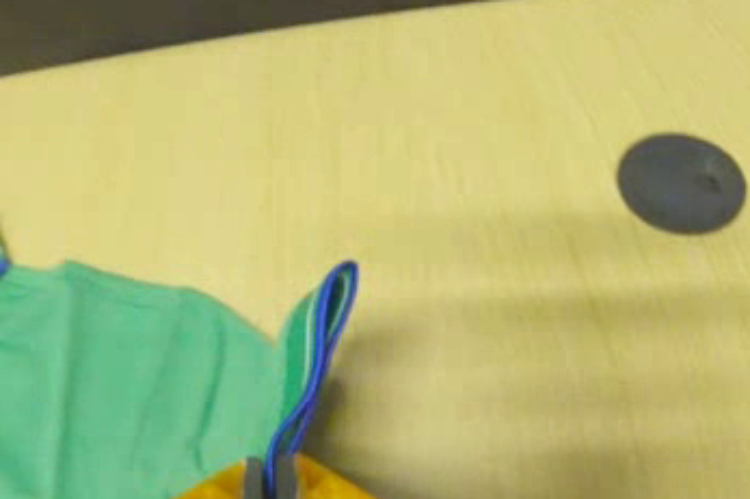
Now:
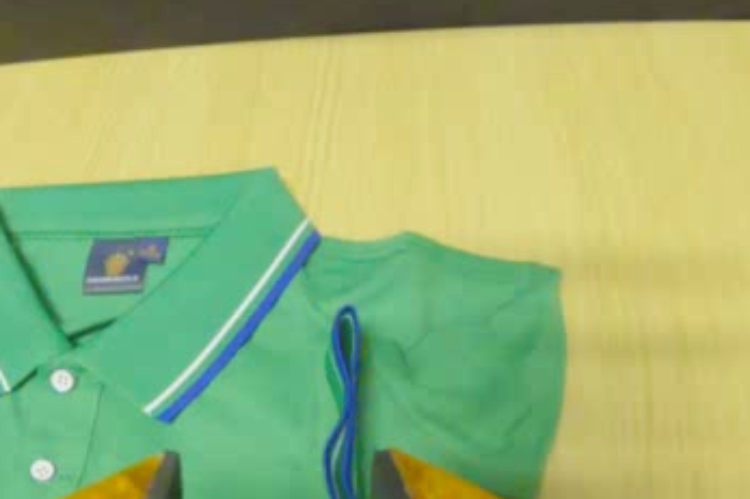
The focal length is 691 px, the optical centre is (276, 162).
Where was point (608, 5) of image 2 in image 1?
[333, 0]
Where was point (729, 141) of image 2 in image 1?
[448, 137]
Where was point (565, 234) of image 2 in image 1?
[227, 253]
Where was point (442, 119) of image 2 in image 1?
[139, 140]
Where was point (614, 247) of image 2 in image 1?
[276, 266]
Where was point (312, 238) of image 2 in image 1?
[0, 267]
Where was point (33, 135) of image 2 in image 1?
out of view
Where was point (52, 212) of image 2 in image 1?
out of view
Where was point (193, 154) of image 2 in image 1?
out of view
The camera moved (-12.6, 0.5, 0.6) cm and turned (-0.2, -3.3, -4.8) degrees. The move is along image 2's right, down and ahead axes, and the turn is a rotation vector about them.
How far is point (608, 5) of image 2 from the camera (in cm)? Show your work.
Same point in image 1: (333, 0)
Lens distortion: too large to triangulate
Depth ≈ 34.1 cm
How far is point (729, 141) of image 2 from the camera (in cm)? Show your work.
Same point in image 1: (448, 137)
Lens distortion: too large to triangulate
Depth ≈ 27.9 cm
